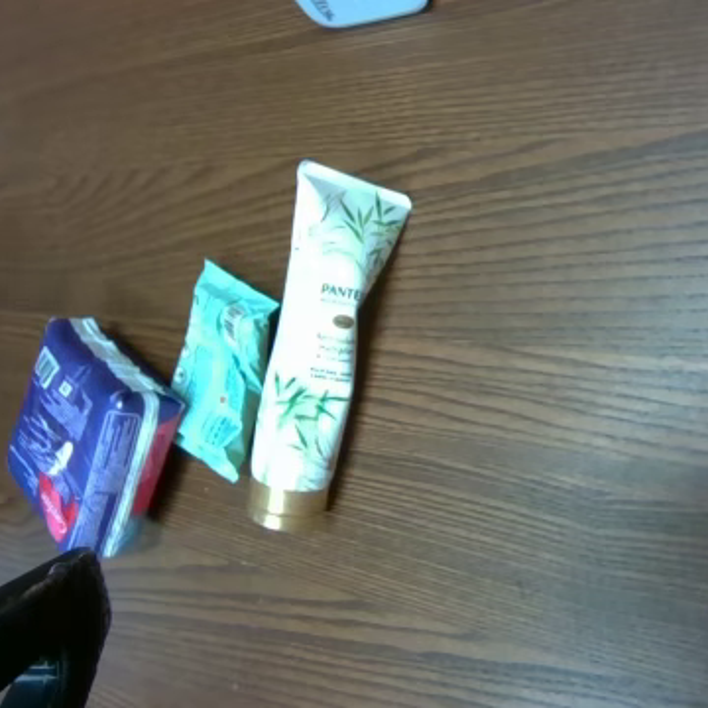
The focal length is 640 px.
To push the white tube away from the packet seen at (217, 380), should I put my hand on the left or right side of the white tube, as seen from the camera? left
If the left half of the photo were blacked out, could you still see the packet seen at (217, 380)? no
